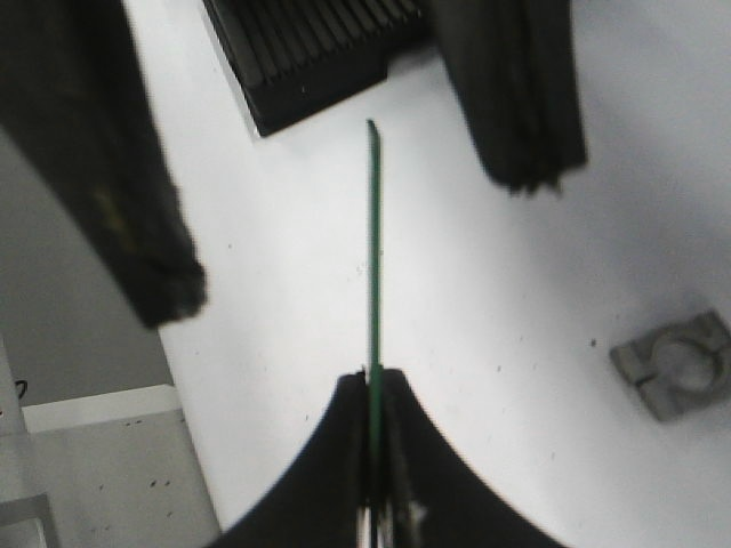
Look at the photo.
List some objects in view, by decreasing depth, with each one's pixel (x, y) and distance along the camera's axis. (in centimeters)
1. black ribbed plastic box: [291, 61], 34.1 cm
2. gray metal bracket: [679, 369], 24.7 cm

